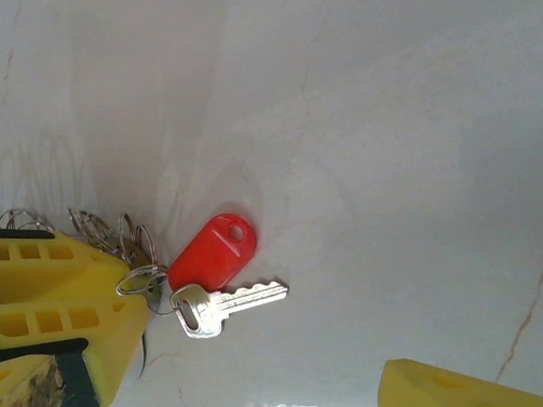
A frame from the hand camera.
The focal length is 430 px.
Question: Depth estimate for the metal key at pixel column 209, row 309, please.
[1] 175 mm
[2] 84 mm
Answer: 1

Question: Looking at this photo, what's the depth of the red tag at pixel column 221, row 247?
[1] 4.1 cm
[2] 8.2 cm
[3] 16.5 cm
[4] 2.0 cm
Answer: 3

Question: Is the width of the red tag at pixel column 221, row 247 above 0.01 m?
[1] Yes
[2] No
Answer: 1

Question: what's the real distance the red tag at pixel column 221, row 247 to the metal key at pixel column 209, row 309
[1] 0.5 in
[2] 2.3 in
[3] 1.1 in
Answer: 3

